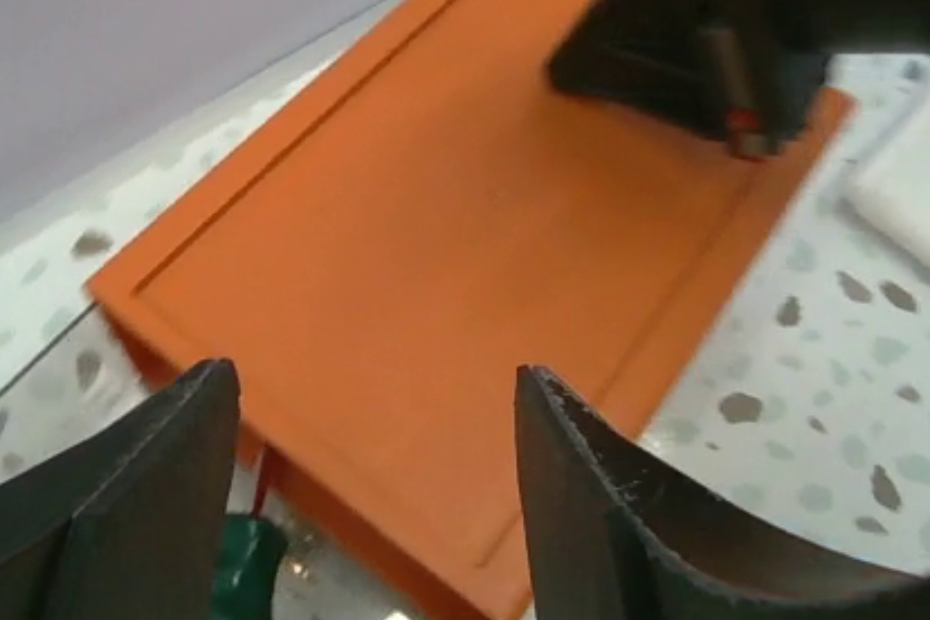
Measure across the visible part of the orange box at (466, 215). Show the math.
Real size: about 16.0 cm
Opposite edges: (310, 85), (670, 386)
Apparent size = sqrt((670 - 310)^2 + (386 - 85)^2) = 469 px
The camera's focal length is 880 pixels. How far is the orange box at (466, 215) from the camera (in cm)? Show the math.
Depth = focal length * real size / apparent size = 880 * 16.0 / 469 = 30.0 cm
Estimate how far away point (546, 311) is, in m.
0.27
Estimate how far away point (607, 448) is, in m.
0.10
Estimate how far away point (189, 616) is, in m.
0.12
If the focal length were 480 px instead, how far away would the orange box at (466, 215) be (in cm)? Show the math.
Depth = focal length * real size / apparent size = 480 * 16.0 / 469 = 16.4 cm
